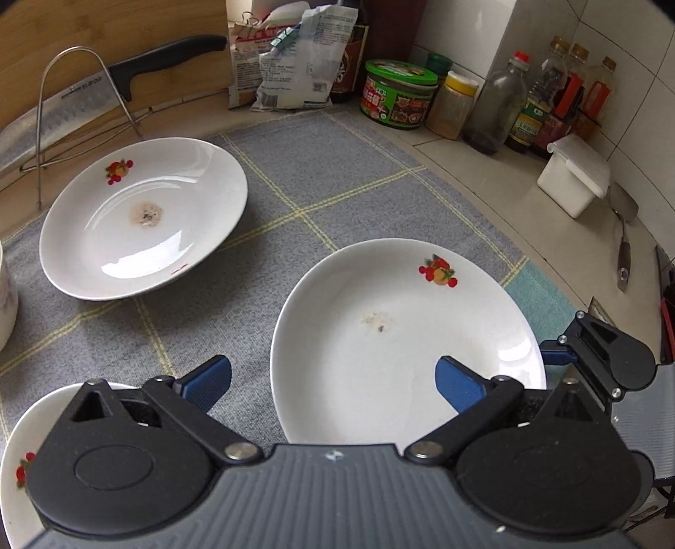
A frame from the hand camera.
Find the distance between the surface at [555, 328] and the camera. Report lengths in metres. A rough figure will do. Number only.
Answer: 0.24
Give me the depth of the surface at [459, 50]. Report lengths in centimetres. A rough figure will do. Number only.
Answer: 36
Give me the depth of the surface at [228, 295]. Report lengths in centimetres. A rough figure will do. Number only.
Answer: 20
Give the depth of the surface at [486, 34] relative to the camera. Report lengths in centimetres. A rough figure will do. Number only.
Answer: 31
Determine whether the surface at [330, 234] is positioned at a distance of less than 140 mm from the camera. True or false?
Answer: False
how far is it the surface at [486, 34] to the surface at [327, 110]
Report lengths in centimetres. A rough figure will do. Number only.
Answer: 27
